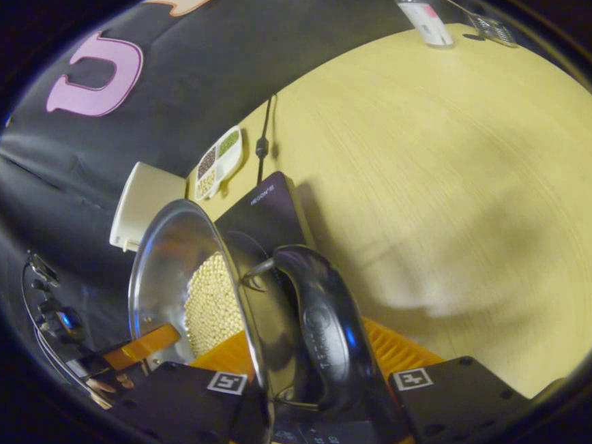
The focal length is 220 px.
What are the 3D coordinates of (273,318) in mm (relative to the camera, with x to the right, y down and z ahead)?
(-13, 61, 110)

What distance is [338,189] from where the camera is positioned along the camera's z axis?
0.242 metres

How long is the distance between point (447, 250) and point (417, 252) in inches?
1.09

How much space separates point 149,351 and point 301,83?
0.606 metres

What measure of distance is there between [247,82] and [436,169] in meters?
0.436

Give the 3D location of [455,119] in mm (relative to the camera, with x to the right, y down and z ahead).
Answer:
(174, -134, 169)

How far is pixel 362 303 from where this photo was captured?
185 mm

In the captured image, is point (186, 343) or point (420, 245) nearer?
point (420, 245)

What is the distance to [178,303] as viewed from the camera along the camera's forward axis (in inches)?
10.68

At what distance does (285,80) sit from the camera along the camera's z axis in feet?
1.316

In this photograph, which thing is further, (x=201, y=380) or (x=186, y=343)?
(x=186, y=343)

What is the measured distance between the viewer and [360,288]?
0.628ft

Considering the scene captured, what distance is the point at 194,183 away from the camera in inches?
20.48

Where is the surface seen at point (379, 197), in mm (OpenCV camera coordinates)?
(84, -29, 208)

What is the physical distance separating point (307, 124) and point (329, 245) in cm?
22.7

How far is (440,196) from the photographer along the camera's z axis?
166mm

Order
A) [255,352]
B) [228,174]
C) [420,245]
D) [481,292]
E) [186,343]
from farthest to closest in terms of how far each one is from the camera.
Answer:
[228,174] > [186,343] > [420,245] > [481,292] > [255,352]

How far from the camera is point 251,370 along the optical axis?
7.7 cm

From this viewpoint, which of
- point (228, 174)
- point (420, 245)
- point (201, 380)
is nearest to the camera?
point (201, 380)

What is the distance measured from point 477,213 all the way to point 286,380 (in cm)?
19.8

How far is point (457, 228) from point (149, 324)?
403 millimetres

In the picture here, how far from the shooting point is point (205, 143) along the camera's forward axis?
50.5 centimetres

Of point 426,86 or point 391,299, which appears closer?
point 391,299
